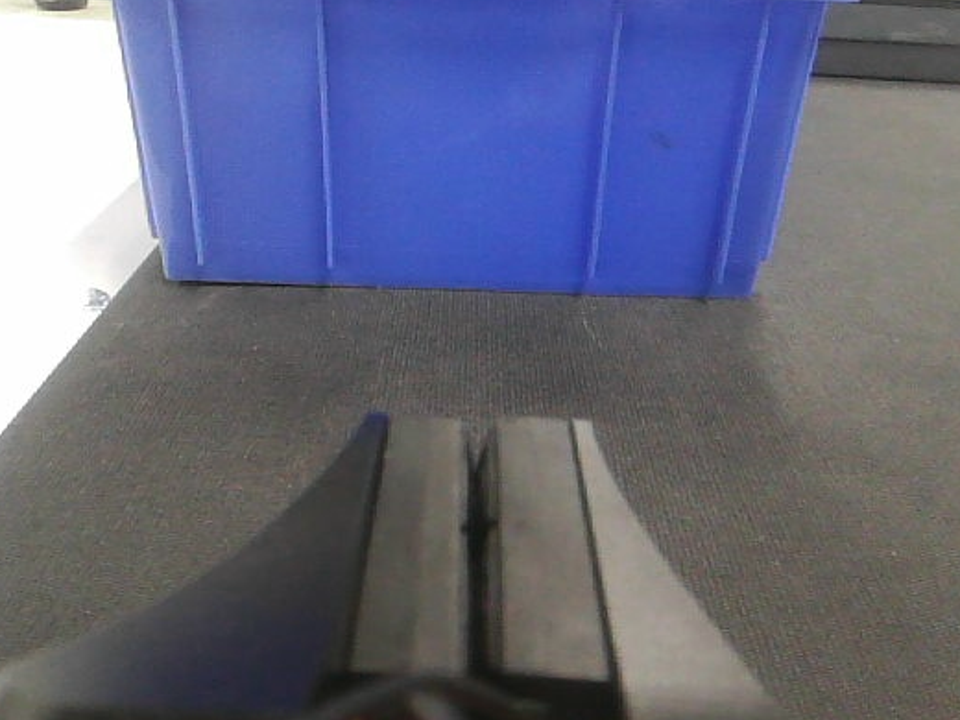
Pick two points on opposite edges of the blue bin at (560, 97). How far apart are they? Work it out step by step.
Actual size ~ 31.5 cm
Endpoints: (129, 83), (802, 105)
Size in the image = sqrt((802 - 129)**2 + (105 - 83)**2) = 673 px
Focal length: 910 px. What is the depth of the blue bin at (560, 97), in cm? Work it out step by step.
Distance = focal length * actual size / size in the image = 910 * 31.5 / 673 = 42.6 cm
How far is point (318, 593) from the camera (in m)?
0.077
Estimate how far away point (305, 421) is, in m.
0.365
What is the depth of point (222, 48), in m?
0.411
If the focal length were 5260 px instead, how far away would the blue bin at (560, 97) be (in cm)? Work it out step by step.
Distance = focal length * actual size / size in the image = 5260 * 31.5 / 673 = 246.2 cm
